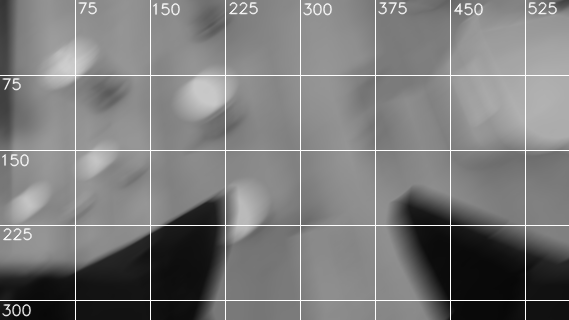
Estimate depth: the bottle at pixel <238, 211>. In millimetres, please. roughly 249 millimetres
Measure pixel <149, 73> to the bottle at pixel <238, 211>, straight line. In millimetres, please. roughly 232 millimetres
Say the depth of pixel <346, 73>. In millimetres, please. roughly 350 millimetres
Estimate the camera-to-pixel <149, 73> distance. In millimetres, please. roughly 362 millimetres
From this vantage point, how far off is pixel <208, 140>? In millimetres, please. roughly 336 millimetres
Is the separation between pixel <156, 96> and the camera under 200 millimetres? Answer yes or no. no
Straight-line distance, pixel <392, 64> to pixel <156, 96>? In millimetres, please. roughly 292 millimetres
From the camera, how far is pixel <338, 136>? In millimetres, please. roughly 330 millimetres
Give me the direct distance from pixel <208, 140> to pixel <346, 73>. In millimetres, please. roughly 186 millimetres
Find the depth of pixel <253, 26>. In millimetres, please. roughly 373 millimetres
